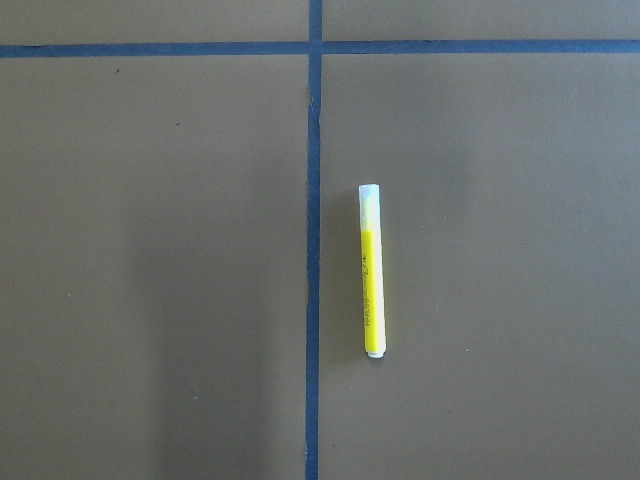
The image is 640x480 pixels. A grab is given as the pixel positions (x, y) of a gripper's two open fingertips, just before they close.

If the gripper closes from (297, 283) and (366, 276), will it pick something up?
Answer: No

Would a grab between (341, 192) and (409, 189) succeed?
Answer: No

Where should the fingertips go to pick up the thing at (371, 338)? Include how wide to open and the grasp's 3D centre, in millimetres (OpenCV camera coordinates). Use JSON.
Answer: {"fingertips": [[348, 270], [395, 269]], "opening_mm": 37, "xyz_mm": [40, 25, 361]}

